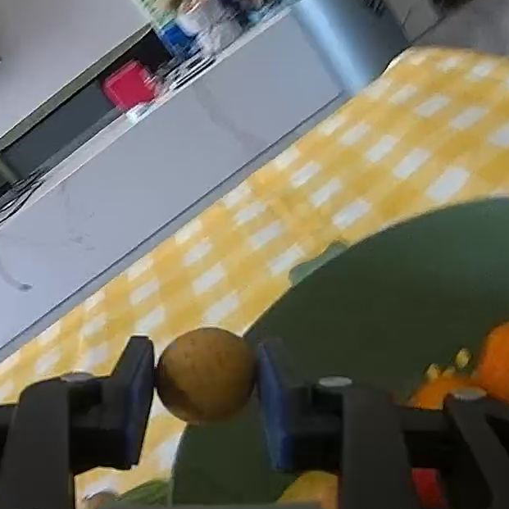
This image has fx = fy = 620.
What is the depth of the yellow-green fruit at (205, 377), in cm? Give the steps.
True size ≈ 2.1 cm
Endpoints: (205, 328), (205, 422)
Size in the image = 422 − 328 = 94 px
Depth = focal length × true size ÷ size in the image = 620 × 2.1 ÷ 94 = 13.9 cm
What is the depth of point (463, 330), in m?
0.27
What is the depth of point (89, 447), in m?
0.09
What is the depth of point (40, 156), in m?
2.00
